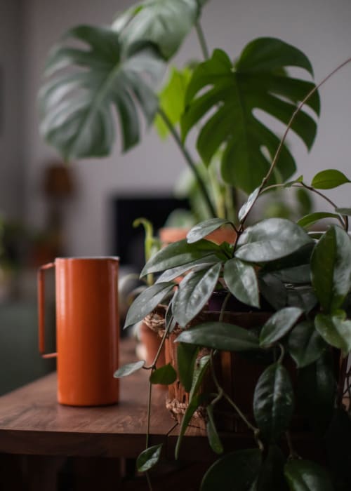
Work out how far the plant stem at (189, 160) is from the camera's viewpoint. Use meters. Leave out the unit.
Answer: 1.694
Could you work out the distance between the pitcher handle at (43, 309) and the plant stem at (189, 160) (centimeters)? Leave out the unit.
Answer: 48.0
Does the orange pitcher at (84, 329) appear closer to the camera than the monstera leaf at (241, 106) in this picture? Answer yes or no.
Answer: Yes
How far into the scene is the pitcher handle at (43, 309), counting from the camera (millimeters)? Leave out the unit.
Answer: 1359
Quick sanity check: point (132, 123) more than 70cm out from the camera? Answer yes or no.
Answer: Yes
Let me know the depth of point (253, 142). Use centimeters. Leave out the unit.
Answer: 153.1
